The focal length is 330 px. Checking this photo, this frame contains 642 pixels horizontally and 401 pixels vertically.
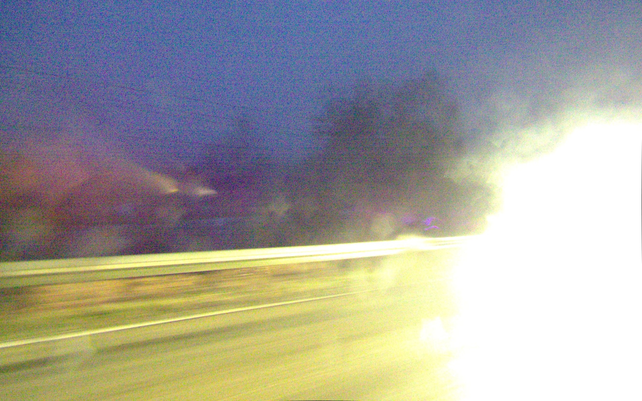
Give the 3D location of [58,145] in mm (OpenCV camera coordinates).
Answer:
(-14575, -3056, 18078)

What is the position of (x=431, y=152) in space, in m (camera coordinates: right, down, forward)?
(10.72, -4.79, 32.74)

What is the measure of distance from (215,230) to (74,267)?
848cm

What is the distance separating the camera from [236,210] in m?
26.1

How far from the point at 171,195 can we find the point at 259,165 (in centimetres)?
647

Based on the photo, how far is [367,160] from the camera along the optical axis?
1290 inches

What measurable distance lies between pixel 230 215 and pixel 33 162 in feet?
39.6

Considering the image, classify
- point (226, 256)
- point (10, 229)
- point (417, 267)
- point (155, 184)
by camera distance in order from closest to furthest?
point (226, 256), point (417, 267), point (10, 229), point (155, 184)

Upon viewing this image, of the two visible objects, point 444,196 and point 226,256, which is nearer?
point 226,256

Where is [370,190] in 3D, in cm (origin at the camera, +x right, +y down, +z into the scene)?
(470, -121, 3284)

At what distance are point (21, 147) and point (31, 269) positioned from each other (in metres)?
6.81

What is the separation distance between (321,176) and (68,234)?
21.7m

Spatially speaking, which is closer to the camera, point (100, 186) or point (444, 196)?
point (100, 186)

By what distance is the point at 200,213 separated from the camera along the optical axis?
25403 mm

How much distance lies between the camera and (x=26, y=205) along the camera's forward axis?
17.0 m

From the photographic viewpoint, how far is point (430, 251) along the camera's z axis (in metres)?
8.74

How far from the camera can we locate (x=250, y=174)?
80.9ft

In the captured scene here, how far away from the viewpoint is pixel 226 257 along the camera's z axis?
5.50 meters

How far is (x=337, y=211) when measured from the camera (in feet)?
96.6

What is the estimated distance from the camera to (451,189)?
110 feet

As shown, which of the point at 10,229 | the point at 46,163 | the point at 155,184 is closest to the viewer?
the point at 10,229

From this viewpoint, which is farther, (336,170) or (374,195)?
(374,195)

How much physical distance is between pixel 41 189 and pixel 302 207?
1659 centimetres
